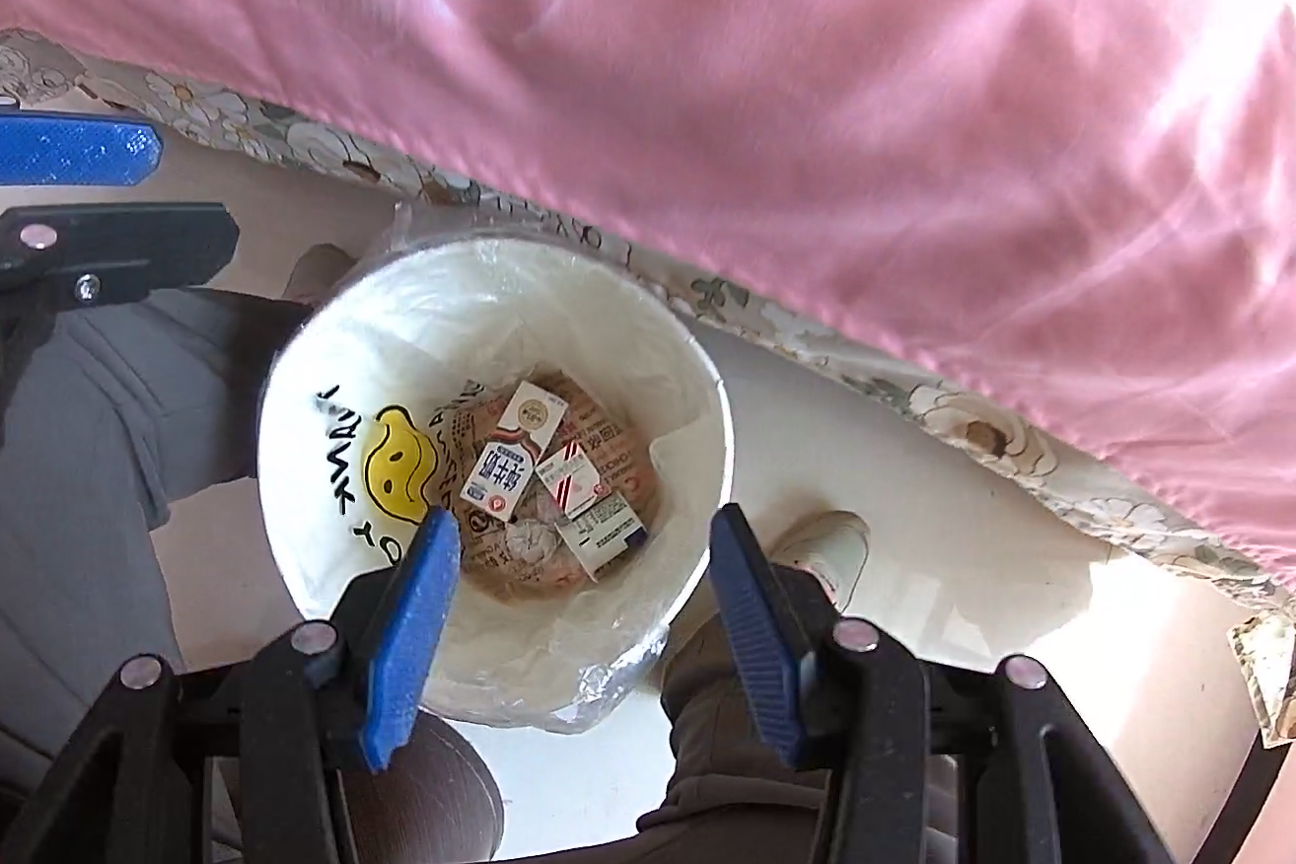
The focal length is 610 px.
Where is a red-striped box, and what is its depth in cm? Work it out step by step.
Pixel: (574, 476)
Edge pixels: (555, 454), (590, 506)
Span in pixels = √((590 − 555)² + (506 − 454)²) = 63 px
Actual span ≈ 5.4 cm
Depth = focal length × actual span / span in pixels = 610 × 5.4 / 63 = 52.3 cm
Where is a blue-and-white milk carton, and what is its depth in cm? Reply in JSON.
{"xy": [502, 476], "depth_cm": 52.8}
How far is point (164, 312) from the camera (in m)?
0.325
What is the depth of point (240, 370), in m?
0.382
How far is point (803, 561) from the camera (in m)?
0.489
